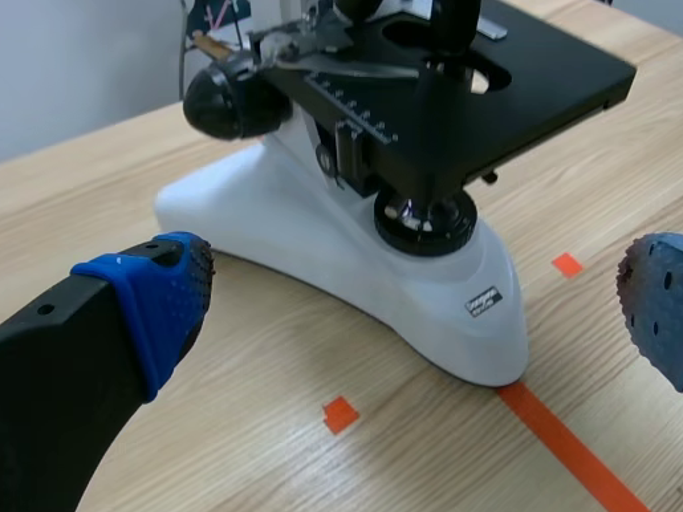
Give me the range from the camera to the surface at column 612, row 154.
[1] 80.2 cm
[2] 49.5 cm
2

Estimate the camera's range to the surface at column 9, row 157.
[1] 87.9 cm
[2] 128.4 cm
2

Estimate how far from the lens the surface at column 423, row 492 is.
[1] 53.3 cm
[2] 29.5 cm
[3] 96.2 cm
2

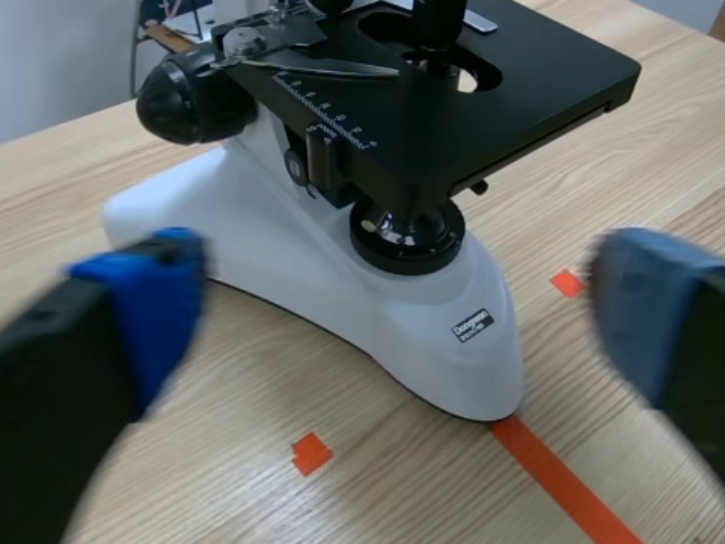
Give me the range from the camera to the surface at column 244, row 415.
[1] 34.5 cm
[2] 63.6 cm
1

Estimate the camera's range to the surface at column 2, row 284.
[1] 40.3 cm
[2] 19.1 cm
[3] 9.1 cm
1

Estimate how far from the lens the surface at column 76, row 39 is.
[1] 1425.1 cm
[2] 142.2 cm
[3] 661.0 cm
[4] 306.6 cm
2

